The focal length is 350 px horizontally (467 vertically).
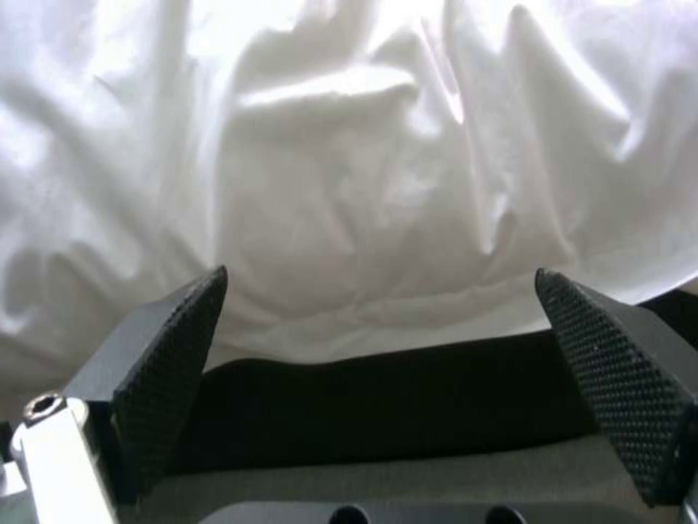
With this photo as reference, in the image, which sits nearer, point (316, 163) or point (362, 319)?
point (316, 163)

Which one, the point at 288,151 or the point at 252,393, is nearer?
the point at 288,151

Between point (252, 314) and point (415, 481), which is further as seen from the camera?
point (415, 481)

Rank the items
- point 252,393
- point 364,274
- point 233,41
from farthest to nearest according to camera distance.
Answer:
point 252,393
point 364,274
point 233,41

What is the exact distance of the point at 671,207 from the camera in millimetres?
195

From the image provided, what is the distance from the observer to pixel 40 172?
0.560 ft

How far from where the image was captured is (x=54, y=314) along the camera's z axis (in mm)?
183

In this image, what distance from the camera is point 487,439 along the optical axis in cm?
32.4

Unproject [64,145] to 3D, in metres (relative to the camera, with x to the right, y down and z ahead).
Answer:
(-0.138, -0.042, 0.170)

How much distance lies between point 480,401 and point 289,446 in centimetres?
16.4

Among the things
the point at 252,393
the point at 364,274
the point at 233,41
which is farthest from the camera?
the point at 252,393

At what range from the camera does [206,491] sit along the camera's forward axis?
29.7cm

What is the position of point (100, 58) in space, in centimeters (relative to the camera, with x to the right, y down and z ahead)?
(-11.9, -7.3, 16.9)

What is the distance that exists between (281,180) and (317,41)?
0.181 ft

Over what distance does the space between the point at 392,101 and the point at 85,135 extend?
0.500ft

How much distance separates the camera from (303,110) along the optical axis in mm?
179

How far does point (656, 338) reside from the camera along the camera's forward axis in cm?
8.2

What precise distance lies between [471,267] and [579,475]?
0.794ft

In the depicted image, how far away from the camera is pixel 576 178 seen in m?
0.197

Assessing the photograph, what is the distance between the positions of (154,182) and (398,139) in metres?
0.126

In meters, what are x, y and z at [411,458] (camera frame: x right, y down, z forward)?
(0.057, 0.136, 0.325)

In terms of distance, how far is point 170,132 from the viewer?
0.175 m

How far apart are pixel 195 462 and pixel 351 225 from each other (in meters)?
0.210
